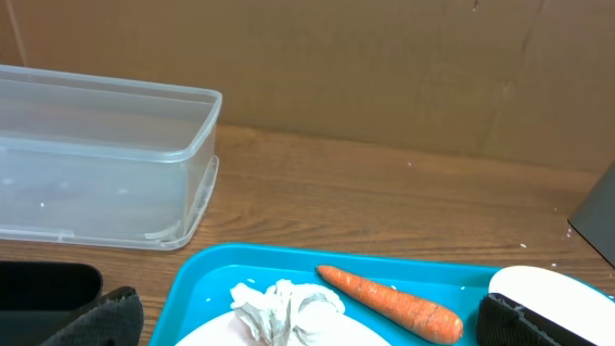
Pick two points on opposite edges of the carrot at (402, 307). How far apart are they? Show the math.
Real size: about 12.6 cm
Edges: (320, 266), (460, 336)
Apparent size = sqrt((460 - 320)^2 + (336 - 266)^2) = 157 px
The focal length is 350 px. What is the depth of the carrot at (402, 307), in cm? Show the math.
Depth = focal length * real size / apparent size = 350 * 12.6 / 157 = 28.1 cm
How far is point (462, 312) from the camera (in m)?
0.316
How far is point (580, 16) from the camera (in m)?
0.525
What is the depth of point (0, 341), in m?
0.235
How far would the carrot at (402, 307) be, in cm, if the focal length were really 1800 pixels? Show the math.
Depth = focal length * real size / apparent size = 1800 * 12.6 / 157 = 144.5 cm
